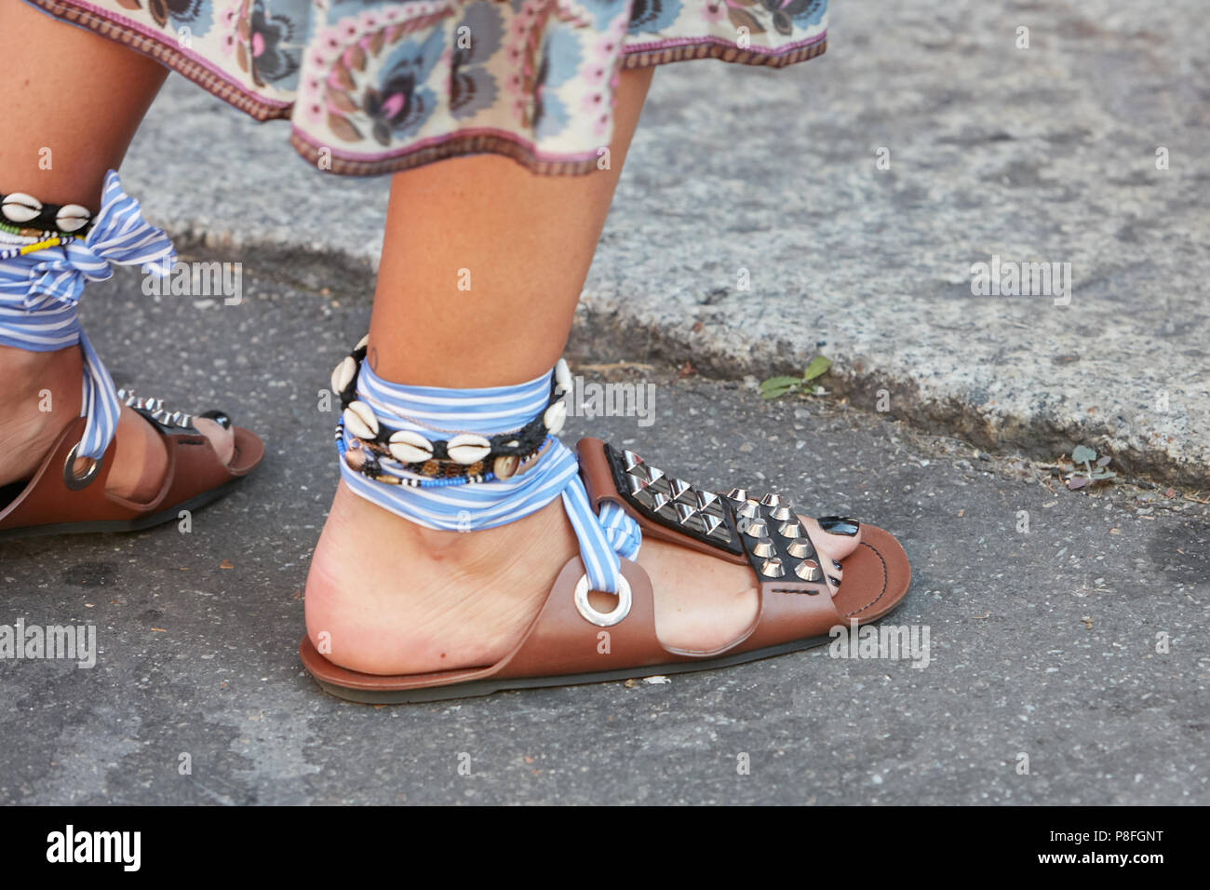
depth to the brown leather sandal at (633, 613): 79.3 centimeters.
the sandal strap at (708, 519)–the blue and white striped ribbon at (492, 493) distance: 12.1 centimeters.
measured depth of the sandal footbed at (851, 600): 83.5 centimeters.
